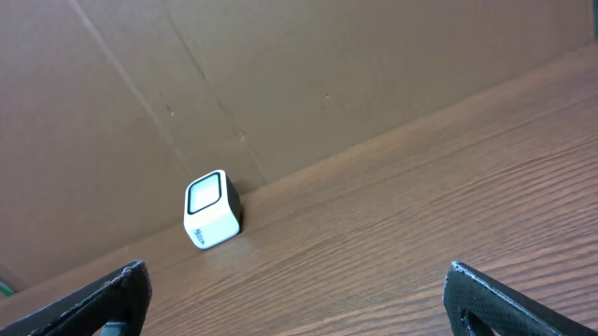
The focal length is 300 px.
From the camera, how far is the spot at 218,154 in centimetres? Answer: about 66.1cm
Depth estimate for the spot at 559,242, please. Report lengths in centimetres. Answer: about 26.7cm
Find the depth of the spot at 316,63. Report lengths in centimetres. Answer: about 57.4cm
